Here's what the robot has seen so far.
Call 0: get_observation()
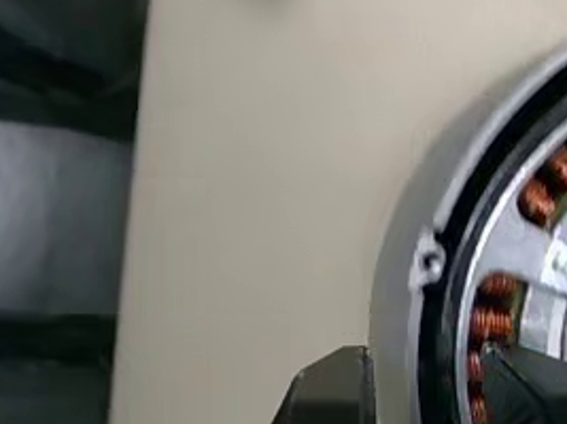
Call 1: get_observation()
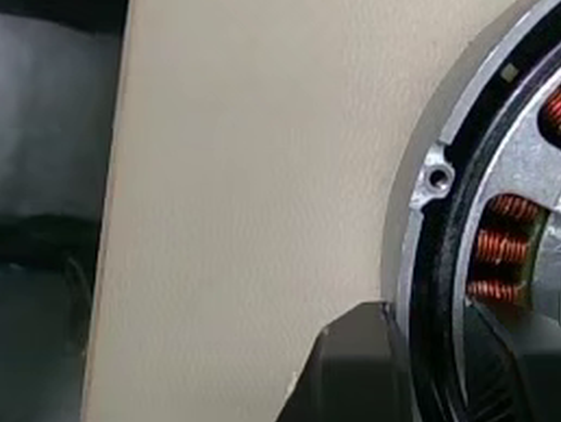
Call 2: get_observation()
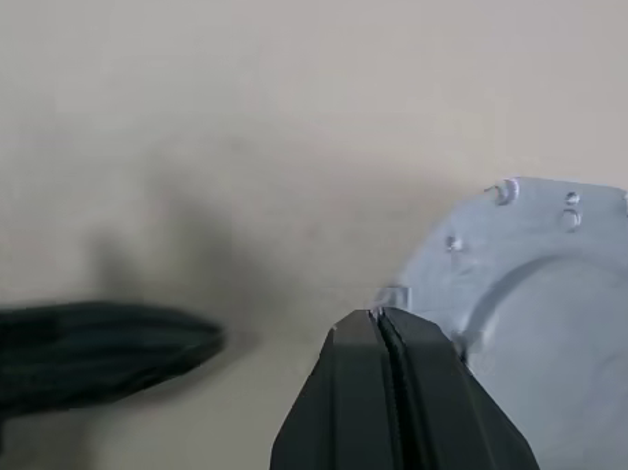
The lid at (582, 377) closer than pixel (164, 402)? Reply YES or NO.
YES
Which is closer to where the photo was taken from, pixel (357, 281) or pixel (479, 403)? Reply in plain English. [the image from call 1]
I'd say pixel (479, 403).
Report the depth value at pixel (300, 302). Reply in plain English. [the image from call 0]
Looks like 13.6 cm.
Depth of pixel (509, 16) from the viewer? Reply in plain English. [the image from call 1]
Estimated at 11.9 cm.
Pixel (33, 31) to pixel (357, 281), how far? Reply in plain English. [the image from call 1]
~68.7 cm
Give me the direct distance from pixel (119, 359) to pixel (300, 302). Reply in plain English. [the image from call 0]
Best guess: 3.1 cm.
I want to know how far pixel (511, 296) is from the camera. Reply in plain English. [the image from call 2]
Its depth is about 10.3 cm.
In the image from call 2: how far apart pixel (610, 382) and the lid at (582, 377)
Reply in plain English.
About 0.6 cm, straight-line.
